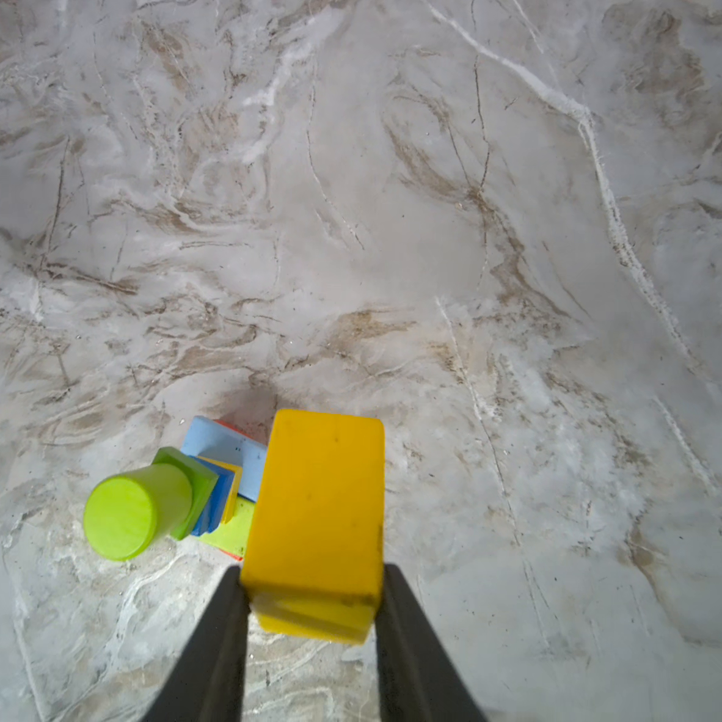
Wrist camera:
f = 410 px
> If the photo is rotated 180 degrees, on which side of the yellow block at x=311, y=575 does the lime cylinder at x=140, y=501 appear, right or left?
Right.
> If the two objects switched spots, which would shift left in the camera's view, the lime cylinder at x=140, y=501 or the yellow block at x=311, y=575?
The yellow block.
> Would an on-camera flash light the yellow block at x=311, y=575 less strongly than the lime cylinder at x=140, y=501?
No.
